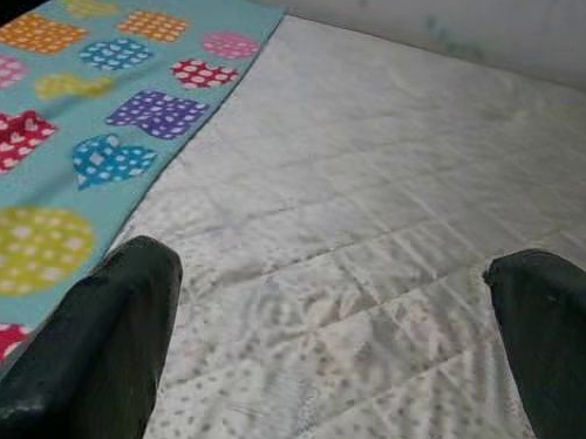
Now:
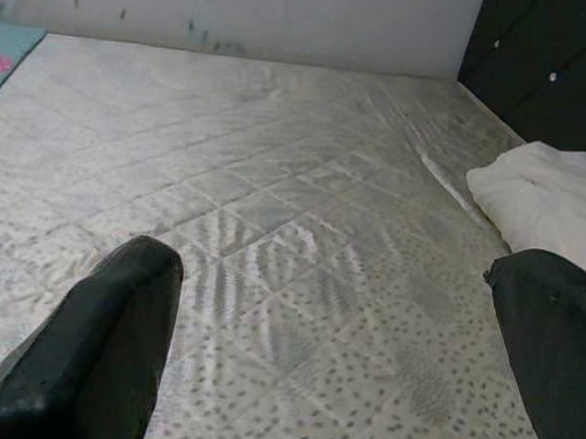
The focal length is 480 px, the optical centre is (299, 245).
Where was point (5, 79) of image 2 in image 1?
[252, 63]
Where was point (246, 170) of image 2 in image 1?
[504, 213]
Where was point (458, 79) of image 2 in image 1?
out of view
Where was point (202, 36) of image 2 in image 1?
[439, 35]
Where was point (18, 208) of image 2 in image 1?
[275, 220]
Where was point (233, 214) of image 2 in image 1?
hidden
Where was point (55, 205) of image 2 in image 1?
[311, 223]
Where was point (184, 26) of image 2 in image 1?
[423, 22]
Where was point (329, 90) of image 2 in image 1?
[583, 120]
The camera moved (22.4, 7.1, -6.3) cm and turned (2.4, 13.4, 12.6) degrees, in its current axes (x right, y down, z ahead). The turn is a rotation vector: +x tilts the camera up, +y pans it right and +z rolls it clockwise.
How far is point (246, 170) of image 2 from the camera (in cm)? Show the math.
In image 1: (504, 213)
Lens distortion: small
With the camera's turn undone = (504, 213) rotated by (-2.4, -13.4, -12.6) degrees = (373, 205)
Disparity in x = 373 − 246 = 127 px
Pixels from centre = 373 − 299 = 74 px
Depth = (focal length × move right − pixels from centre × move ahead) ÷ disparity = (480 × 22.4 − 74 × (-6.3)) ÷ 127 = (10752 − (-466.2)) ÷ 127 = 11218.2 ÷ 127 = 88.3 cm
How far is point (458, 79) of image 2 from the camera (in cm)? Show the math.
In image 1: out of view, so can't triangulate
Depth by eye ≈ 148.2 cm
